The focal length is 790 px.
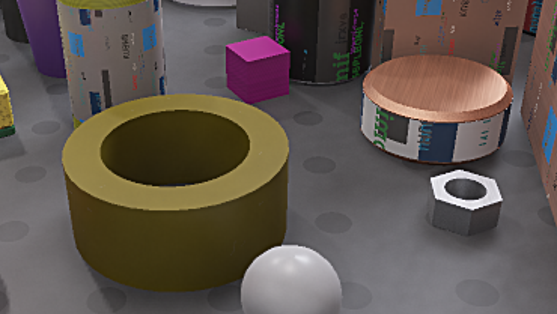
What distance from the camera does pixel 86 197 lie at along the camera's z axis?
360mm

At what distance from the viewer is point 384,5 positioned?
0.515 m

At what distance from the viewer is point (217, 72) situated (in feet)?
1.899

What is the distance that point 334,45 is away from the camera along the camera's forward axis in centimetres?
54.1

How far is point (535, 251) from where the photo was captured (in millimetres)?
407

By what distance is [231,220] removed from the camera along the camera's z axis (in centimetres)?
36.1
